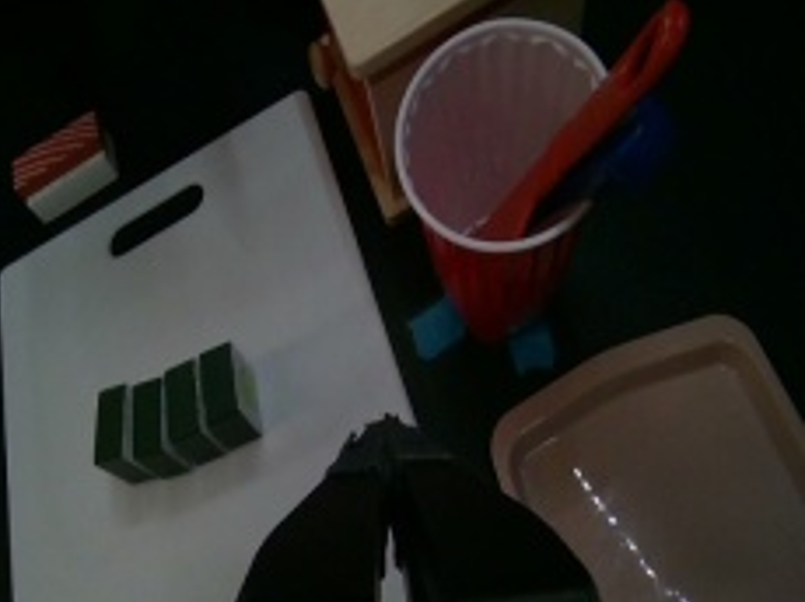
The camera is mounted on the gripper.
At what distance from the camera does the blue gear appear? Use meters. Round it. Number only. blue gear not visible
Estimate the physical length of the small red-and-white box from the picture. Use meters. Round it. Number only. 0.08
